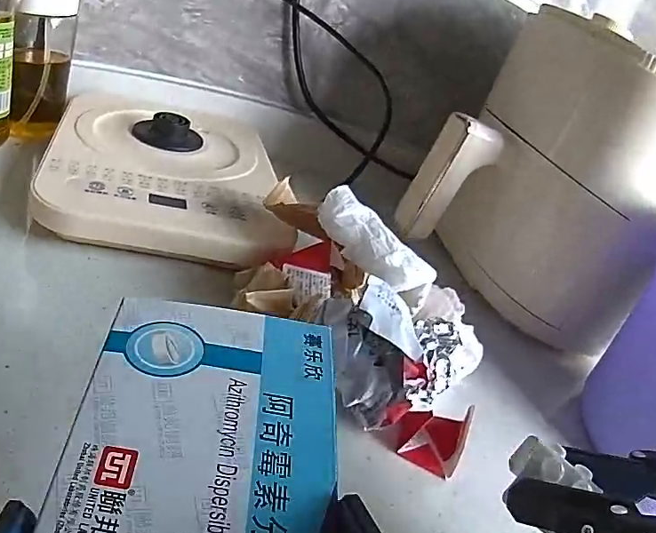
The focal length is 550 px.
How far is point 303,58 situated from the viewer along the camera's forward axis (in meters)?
0.501

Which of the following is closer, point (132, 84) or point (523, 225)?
point (523, 225)

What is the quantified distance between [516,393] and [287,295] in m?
0.197

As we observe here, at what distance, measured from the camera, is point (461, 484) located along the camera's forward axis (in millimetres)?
274

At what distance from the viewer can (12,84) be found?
0.365 meters

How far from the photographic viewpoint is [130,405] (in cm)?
11.6

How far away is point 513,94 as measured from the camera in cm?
43.9

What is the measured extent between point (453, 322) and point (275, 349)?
21.3 cm

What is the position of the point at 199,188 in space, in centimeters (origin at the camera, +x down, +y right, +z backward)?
(-5.3, -8.4, -35.9)

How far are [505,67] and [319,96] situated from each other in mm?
184

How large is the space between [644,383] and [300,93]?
1.280 feet

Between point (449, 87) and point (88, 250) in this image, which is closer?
point (88, 250)

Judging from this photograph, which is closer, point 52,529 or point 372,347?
point 52,529

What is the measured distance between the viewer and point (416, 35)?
0.511 m

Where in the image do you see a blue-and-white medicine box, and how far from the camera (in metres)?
(181, 511), 0.100 metres

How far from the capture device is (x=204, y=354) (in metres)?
0.136

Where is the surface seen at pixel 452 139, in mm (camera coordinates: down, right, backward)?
(-101, 101, -416)

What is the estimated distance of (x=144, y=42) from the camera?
0.455 metres
